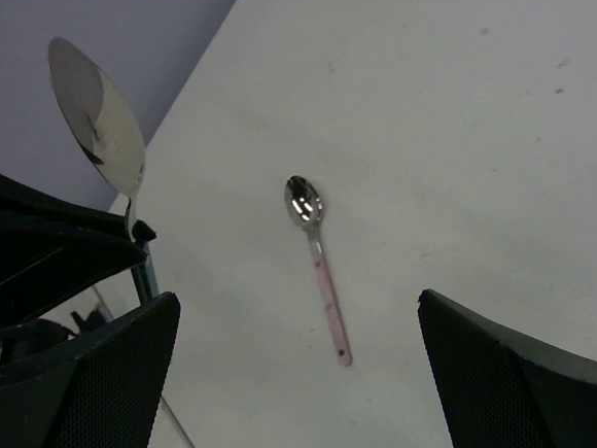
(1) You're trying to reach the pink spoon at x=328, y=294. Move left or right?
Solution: That's right.
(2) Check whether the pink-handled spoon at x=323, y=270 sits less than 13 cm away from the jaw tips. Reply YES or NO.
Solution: NO
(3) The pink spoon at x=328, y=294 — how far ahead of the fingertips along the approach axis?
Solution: 14.0 cm more.
